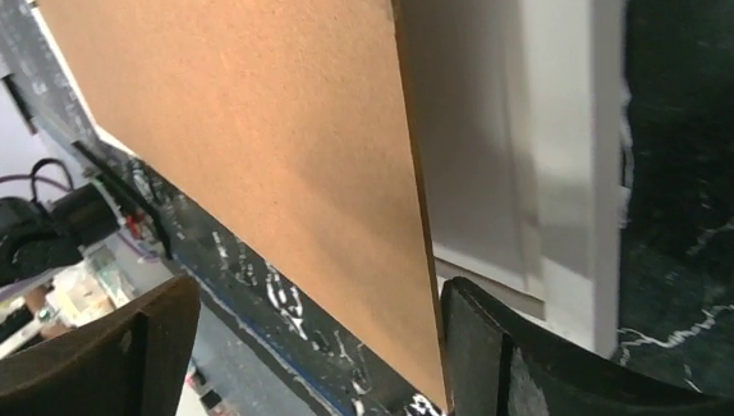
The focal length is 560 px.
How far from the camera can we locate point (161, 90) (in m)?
0.286

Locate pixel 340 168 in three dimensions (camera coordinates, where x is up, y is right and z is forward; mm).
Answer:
(13, -9, 178)

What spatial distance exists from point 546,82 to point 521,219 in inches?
1.98

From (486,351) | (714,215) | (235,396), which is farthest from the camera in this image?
(235,396)

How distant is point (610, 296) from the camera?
163mm

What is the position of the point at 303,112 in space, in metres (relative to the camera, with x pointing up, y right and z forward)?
(0.031, -0.021, 0.180)

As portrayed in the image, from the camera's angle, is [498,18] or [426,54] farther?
[426,54]

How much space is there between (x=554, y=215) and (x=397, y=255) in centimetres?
4.9

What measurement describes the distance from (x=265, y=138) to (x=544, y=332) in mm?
143

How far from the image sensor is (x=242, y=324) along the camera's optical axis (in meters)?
0.511

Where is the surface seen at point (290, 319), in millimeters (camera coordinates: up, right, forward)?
(-81, -56, 401)

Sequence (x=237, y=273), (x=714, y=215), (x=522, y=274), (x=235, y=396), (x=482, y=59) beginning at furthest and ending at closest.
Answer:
(x=235, y=396), (x=237, y=273), (x=522, y=274), (x=482, y=59), (x=714, y=215)

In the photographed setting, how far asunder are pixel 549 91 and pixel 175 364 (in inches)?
4.32

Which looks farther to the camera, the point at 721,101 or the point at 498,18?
the point at 498,18

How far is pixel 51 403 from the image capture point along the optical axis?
0.072 metres

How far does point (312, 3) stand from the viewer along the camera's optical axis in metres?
0.148

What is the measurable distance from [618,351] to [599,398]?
4.93 inches

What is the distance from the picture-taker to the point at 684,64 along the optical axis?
0.118m

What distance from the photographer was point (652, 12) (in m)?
0.117

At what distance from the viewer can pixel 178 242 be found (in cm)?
54.1

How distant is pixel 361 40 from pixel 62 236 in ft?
1.685

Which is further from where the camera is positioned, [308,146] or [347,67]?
[308,146]

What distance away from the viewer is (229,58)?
0.206 metres
